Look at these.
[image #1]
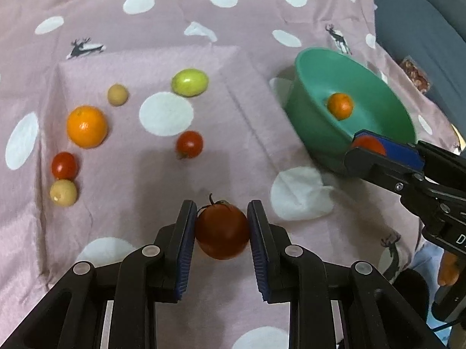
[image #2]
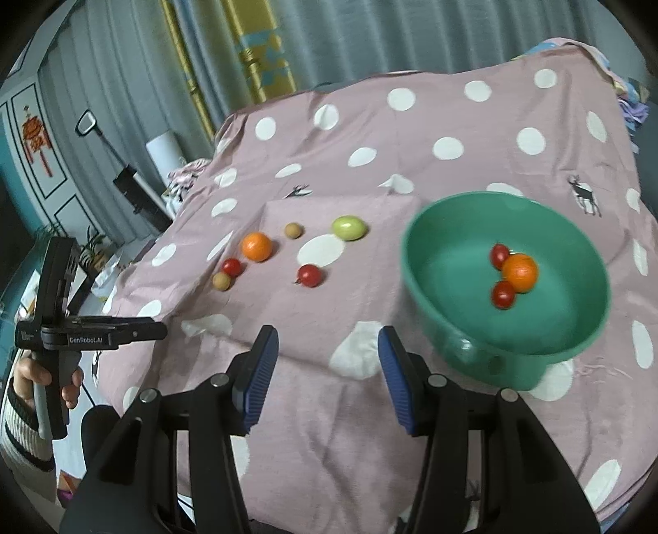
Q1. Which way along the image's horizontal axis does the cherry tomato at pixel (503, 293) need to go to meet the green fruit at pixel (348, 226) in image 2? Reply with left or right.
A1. left

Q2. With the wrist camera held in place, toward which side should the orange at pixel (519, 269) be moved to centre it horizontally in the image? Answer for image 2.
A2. left

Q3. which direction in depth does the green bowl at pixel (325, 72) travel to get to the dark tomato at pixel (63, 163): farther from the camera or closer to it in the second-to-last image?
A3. closer

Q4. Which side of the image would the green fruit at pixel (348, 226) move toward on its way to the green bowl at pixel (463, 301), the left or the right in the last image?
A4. right

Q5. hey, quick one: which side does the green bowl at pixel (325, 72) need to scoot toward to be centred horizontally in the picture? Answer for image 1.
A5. left

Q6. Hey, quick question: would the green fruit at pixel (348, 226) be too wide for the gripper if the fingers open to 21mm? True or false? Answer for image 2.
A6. true

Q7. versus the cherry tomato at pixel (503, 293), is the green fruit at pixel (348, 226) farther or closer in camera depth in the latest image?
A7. farther

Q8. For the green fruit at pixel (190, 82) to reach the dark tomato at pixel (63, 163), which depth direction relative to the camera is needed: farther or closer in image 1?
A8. closer

